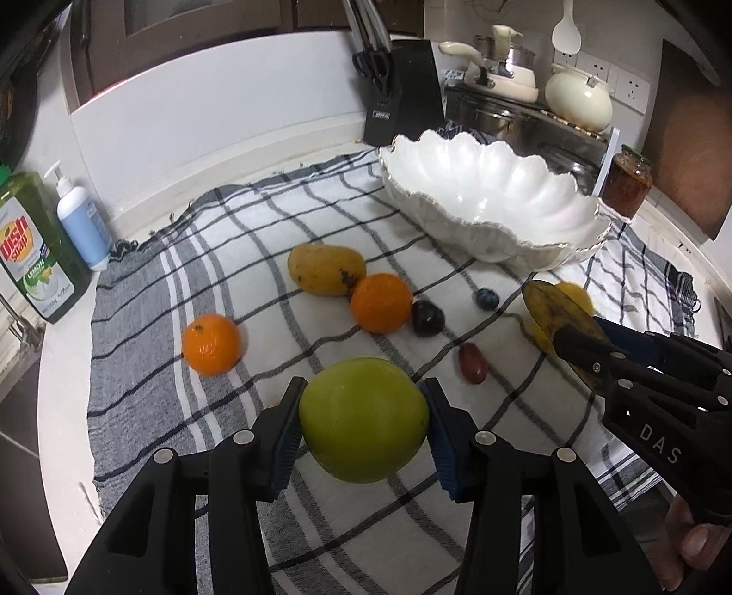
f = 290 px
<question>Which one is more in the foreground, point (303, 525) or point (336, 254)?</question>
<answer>Point (303, 525).</answer>
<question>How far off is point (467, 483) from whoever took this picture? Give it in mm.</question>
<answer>58 millimeters.</answer>
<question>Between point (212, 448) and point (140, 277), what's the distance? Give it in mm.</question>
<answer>244 millimeters.</answer>
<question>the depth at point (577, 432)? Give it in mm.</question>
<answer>153 millimeters.</answer>
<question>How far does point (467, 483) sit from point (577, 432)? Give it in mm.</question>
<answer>172 millimeters.</answer>
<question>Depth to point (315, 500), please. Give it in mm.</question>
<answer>137 millimeters.</answer>
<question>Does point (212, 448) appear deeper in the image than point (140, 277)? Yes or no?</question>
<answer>No.</answer>
